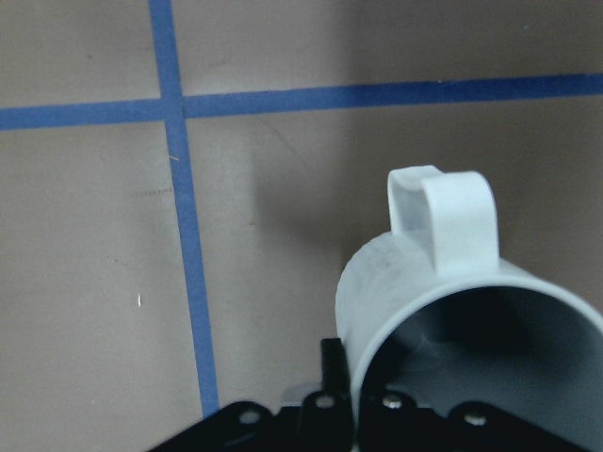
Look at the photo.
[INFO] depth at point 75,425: 255 millimeters
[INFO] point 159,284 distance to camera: 230 millimeters
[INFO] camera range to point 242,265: 228 millimeters
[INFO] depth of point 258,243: 225 millimeters
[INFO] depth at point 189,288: 232 millimeters
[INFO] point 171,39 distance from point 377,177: 114 millimeters
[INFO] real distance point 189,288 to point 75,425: 113 millimeters
